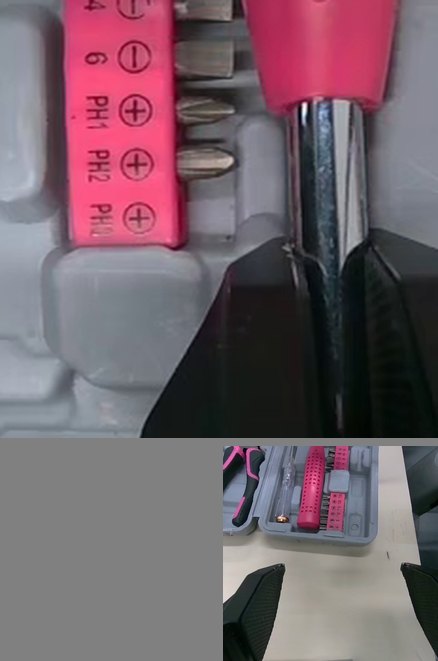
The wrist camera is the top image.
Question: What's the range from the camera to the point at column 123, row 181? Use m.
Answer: Close to 0.109 metres.

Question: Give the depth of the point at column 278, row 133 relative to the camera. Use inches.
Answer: The point at column 278, row 133 sits about 4.5 inches away.

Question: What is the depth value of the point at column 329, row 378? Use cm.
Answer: It's 9.4 centimetres away.

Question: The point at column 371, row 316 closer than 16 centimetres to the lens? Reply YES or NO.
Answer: YES

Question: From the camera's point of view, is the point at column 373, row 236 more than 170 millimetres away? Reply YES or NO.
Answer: NO

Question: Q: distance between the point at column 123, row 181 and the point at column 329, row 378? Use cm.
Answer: Around 4.1 centimetres, point to point.

